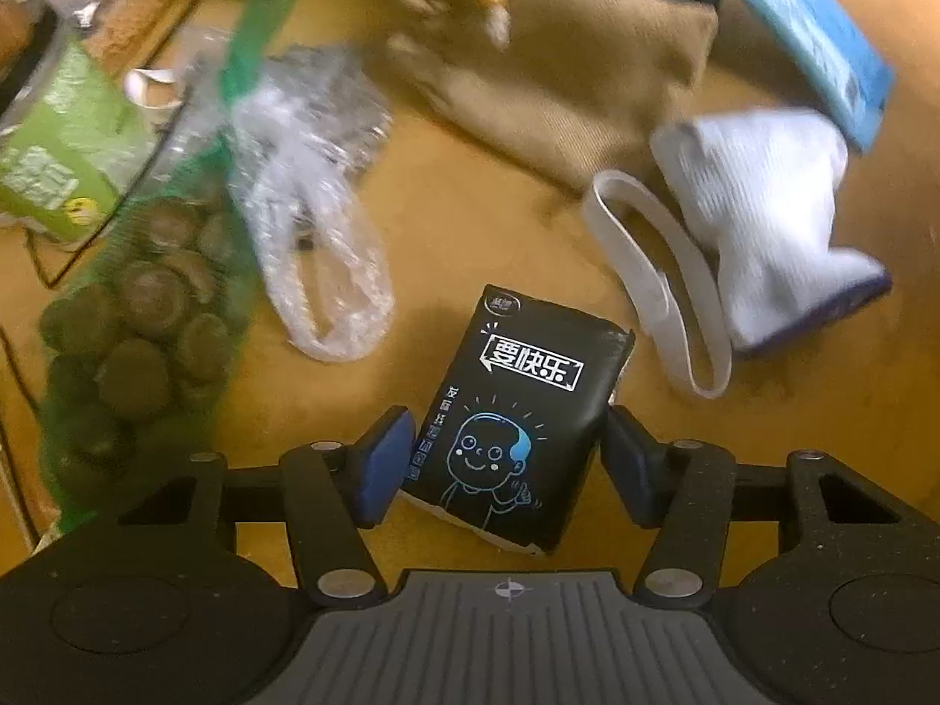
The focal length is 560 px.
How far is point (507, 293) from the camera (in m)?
0.15
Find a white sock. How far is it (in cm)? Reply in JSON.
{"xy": [766, 212], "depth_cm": 16.2}
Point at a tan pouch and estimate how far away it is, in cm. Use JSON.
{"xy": [573, 71], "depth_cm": 19.6}
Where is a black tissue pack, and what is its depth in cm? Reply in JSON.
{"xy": [513, 421], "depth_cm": 14.1}
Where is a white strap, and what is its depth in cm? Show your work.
Location: (653, 272)
Edge pixels: (606, 170), (725, 391)
Apparent span = sqrt((725 - 606)^2 + (391 - 170)^2) = 251 px
Actual span ≈ 8.8 cm
Depth = focal length * actual span / apparent span = 560 * 8.8 / 251 = 19.6 cm
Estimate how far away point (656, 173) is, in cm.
20.4
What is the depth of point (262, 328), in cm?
20.8
